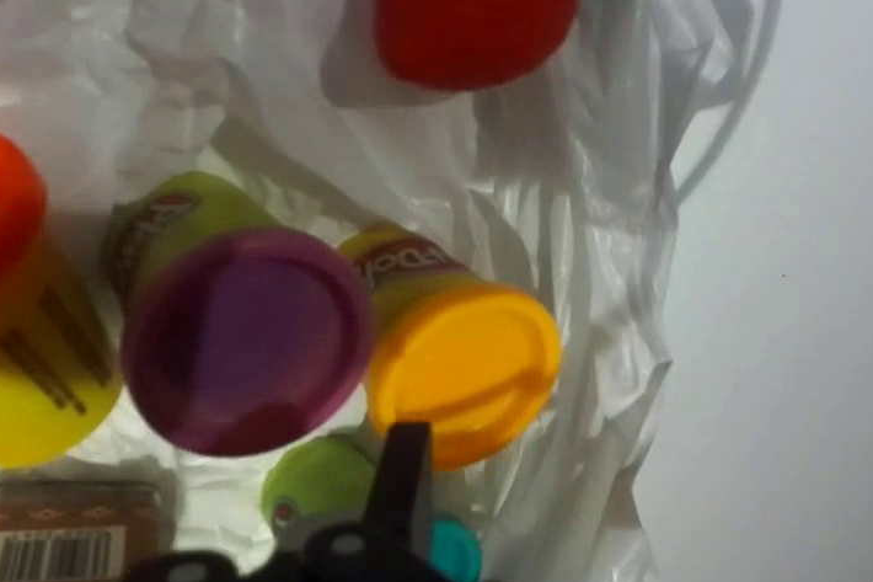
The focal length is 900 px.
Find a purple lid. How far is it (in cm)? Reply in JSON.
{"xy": [250, 321], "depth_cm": 18.2}
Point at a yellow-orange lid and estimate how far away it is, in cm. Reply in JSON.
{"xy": [462, 370], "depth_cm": 21.0}
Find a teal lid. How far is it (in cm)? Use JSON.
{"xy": [462, 555], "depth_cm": 25.8}
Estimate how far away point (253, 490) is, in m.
0.259
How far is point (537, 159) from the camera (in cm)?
23.3
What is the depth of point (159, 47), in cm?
18.9
